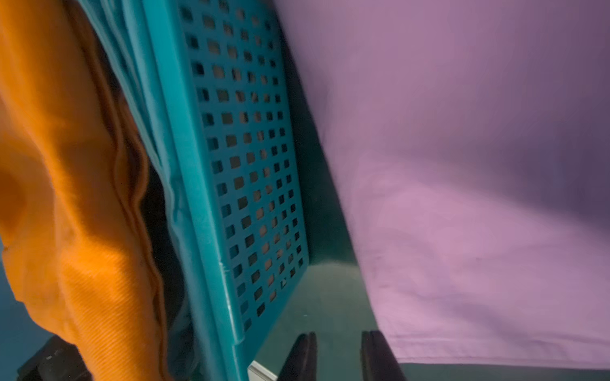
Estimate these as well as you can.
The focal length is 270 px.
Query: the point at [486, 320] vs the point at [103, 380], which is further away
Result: point at [486, 320]
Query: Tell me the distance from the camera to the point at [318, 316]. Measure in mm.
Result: 237
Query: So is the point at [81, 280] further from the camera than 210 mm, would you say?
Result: no
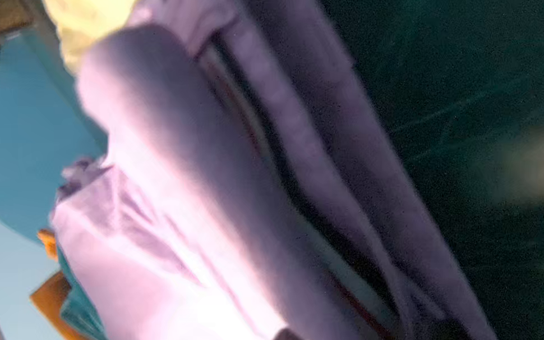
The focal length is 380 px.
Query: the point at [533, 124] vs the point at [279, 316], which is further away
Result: point at [279, 316]
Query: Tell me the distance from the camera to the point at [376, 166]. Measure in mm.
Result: 88
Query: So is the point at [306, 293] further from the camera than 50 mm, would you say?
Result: yes
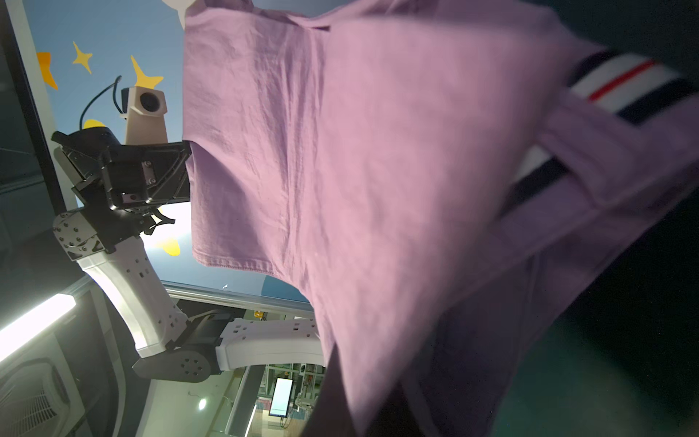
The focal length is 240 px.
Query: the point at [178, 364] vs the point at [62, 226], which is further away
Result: point at [178, 364]
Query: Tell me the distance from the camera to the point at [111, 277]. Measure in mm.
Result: 350
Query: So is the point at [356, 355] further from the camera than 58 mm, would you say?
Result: yes
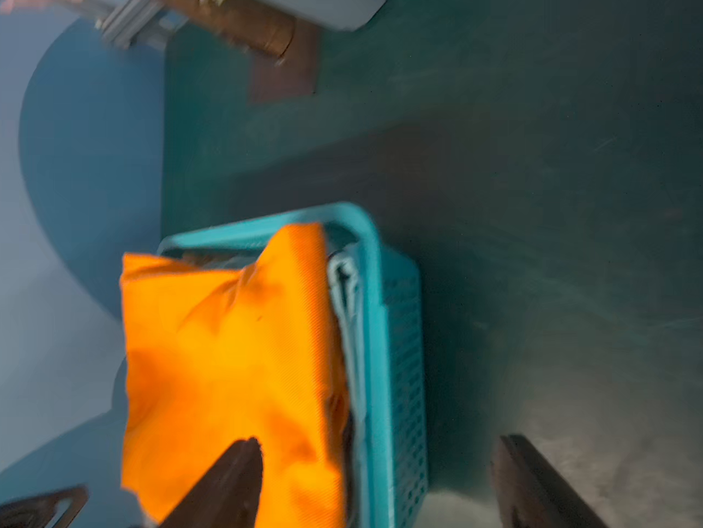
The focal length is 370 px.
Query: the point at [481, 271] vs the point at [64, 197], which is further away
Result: point at [64, 197]
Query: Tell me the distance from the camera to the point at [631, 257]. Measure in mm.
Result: 219
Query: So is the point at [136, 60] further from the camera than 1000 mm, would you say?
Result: no
